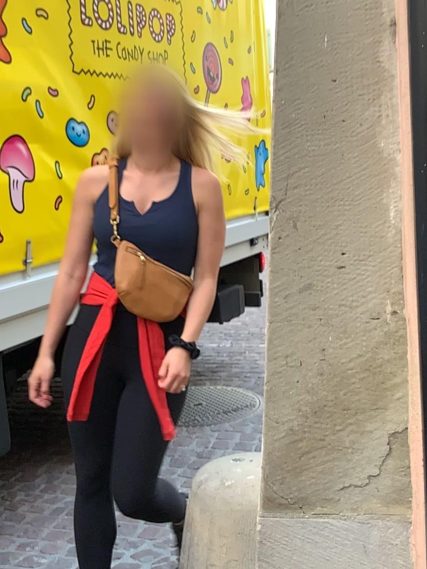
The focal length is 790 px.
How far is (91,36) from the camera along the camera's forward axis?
3.27m

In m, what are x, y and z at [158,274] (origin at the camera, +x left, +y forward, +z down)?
(0.14, 2.06, -0.03)

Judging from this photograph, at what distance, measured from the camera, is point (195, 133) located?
2133mm

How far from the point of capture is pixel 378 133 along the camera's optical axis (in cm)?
113

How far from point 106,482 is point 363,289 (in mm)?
1290

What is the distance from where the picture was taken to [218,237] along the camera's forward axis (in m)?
2.19

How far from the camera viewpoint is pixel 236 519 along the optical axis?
1.87m

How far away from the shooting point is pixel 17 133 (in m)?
2.86

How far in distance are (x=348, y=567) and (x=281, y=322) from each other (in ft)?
1.18

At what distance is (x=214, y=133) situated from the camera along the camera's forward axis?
7.14 ft

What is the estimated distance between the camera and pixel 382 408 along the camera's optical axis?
1154mm

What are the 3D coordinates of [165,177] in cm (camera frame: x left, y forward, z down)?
(13, 213, -29)

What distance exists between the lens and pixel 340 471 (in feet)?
3.82

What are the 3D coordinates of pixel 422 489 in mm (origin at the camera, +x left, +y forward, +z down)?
(-272, 1068, 266)

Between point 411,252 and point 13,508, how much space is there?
2.47m

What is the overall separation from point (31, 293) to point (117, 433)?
104cm
